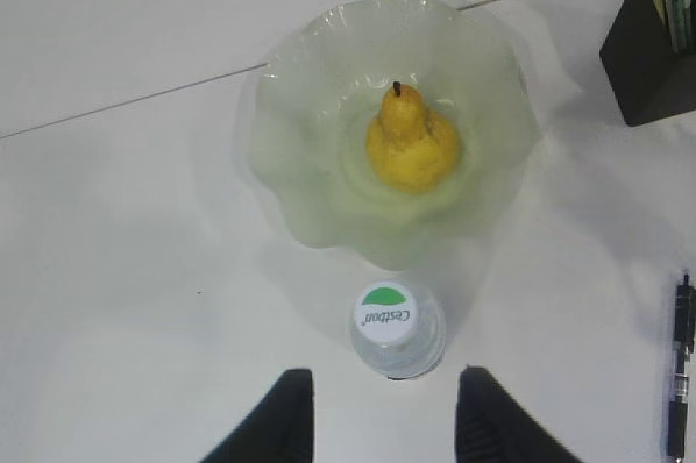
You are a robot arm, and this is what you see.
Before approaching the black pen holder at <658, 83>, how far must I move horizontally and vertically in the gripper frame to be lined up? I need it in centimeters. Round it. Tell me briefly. It's 20 centimeters right and 4 centimeters up.
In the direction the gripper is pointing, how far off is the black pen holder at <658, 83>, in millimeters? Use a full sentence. Along the gripper's pointing direction, the black pen holder at <658, 83> lies ahead of the fingertips by 323 millimeters.
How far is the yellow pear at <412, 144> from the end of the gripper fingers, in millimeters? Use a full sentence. The yellow pear at <412, 144> sits 317 millimeters from the gripper's fingertips.
